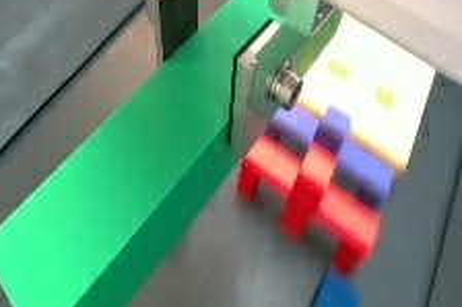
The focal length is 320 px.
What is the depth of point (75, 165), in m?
0.128
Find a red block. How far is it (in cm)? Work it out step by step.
Position in the image: (318, 167)
Edges: (291, 234), (325, 149)
Apparent size = sqrt((325 - 291)**2 + (234 - 149)**2) = 92 px
Real size ~ 10.1 cm
Depth = focal length * real size / apparent size = 320 * 10.1 / 92 = 35.1 cm
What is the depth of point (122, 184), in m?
0.126
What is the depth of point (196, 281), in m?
0.388
